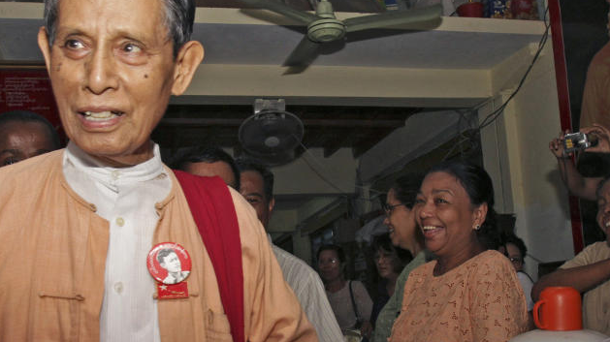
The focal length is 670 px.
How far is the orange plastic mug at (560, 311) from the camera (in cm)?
163.7
